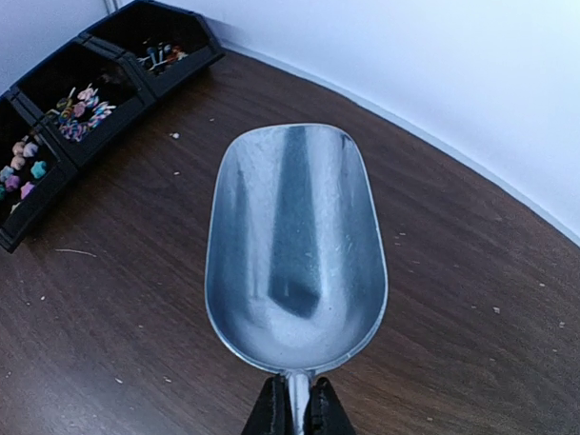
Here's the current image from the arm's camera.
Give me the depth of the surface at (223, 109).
38.1 cm

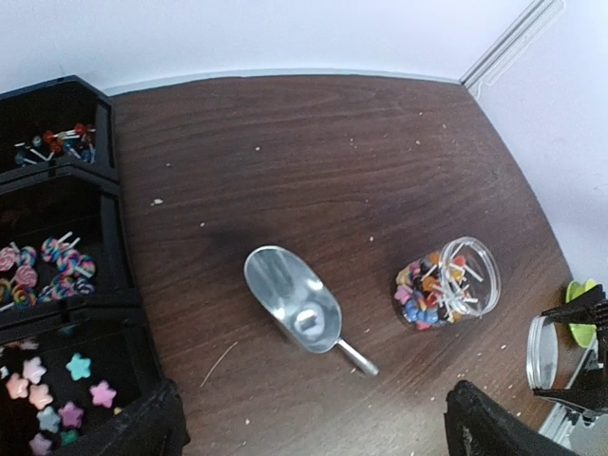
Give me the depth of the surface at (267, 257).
27.3 cm

